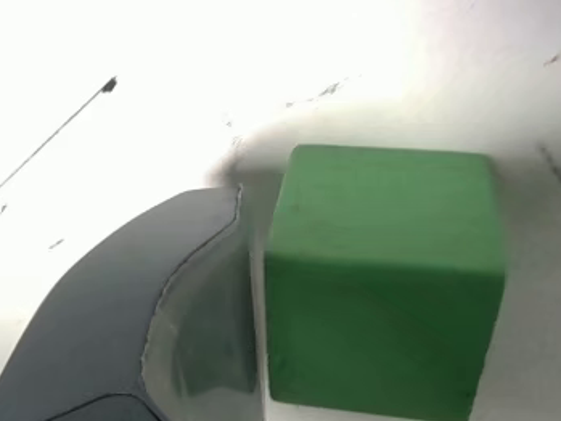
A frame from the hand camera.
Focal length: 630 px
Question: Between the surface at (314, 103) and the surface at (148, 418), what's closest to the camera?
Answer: The surface at (148, 418) is closest.

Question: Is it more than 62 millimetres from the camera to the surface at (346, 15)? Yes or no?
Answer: yes

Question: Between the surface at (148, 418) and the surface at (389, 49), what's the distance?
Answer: Around 87 millimetres.

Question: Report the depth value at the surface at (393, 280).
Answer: Around 104 millimetres.

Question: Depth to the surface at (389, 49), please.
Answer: Close to 126 millimetres.

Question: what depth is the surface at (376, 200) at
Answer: Estimated at 118 millimetres.

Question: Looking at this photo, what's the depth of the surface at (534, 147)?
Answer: 132 millimetres from the camera.

